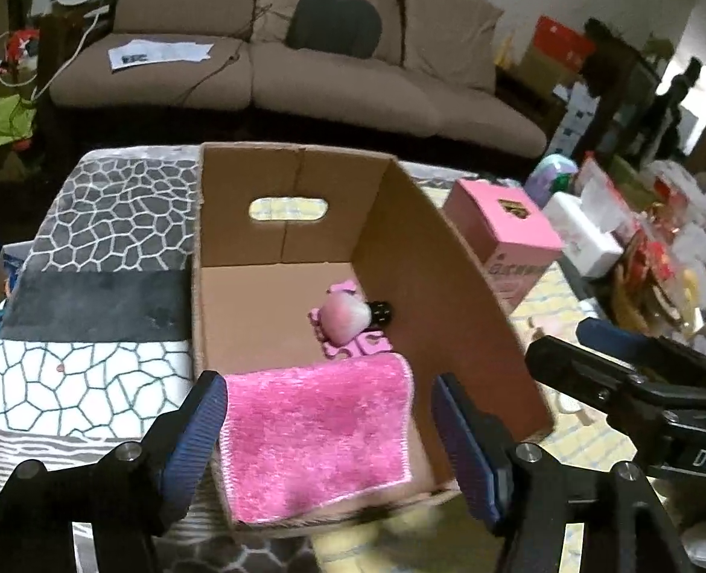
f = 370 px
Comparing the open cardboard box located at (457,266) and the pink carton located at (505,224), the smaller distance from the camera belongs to the open cardboard box.
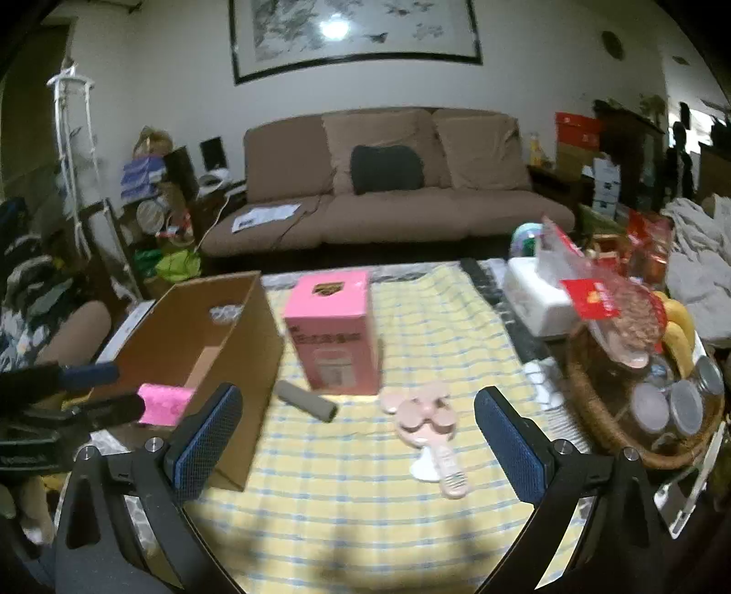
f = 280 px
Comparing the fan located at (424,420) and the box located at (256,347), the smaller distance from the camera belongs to the fan.
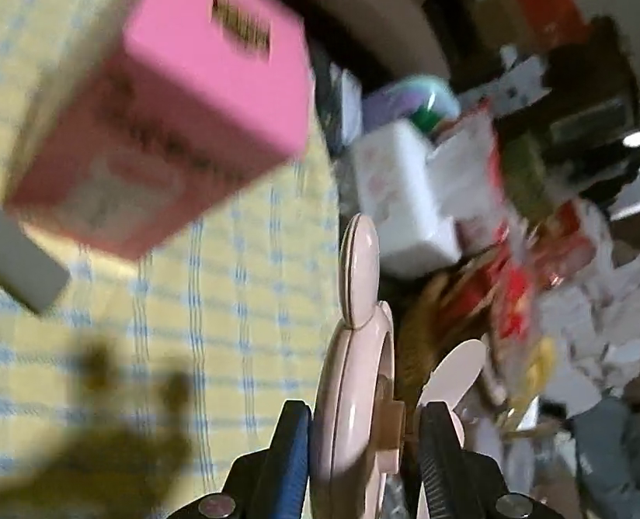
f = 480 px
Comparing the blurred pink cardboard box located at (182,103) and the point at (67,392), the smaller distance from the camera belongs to the blurred pink cardboard box located at (182,103).
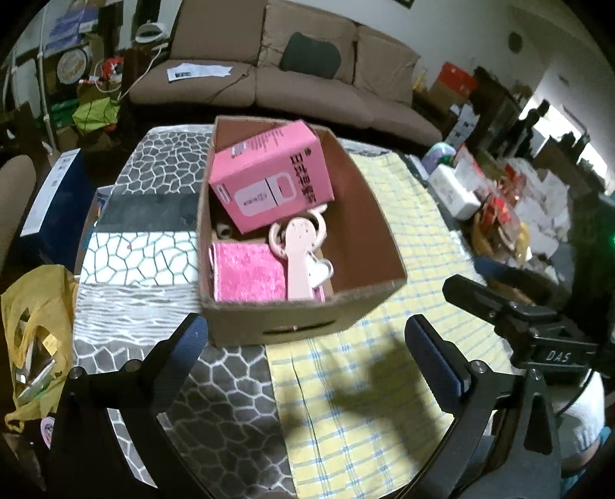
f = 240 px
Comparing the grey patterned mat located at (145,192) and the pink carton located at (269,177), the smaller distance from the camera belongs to the pink carton.
